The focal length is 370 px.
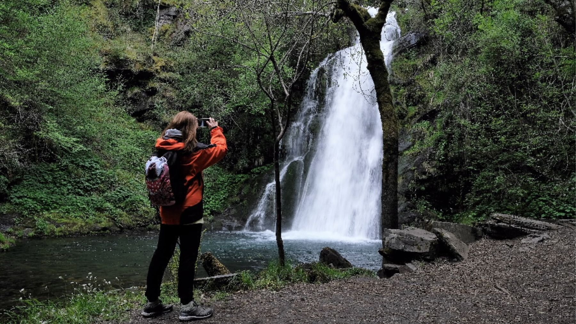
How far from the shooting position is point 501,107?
10250 millimetres

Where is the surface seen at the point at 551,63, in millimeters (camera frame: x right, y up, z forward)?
(7223, 2696, 10148)

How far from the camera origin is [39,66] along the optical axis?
14125mm

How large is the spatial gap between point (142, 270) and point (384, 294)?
5.57 metres

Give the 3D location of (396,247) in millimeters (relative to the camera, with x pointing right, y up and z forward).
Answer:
(1750, -1376, 5957)

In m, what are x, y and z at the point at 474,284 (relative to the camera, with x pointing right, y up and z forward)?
(2.28, -1.50, 4.54)

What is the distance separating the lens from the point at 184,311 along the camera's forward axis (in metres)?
3.30

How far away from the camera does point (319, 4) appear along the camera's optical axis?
6.03m

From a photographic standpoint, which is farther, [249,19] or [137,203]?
[137,203]

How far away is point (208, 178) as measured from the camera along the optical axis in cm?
1872

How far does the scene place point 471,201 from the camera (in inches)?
412

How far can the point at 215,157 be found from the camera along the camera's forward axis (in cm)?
347

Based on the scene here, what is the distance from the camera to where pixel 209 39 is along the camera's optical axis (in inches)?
695

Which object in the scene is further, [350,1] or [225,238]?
[225,238]

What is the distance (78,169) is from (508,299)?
51.7 ft

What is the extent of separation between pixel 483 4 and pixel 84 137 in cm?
1614

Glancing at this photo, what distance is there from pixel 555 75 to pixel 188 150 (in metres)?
10.5

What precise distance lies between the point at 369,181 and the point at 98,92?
13.0 meters

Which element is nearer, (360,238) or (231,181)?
(360,238)

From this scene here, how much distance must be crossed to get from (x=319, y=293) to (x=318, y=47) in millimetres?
6164

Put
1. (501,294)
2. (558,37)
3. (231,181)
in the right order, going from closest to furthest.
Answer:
(501,294) → (558,37) → (231,181)

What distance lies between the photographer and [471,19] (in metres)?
12.3

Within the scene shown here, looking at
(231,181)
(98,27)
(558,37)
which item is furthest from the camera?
(98,27)
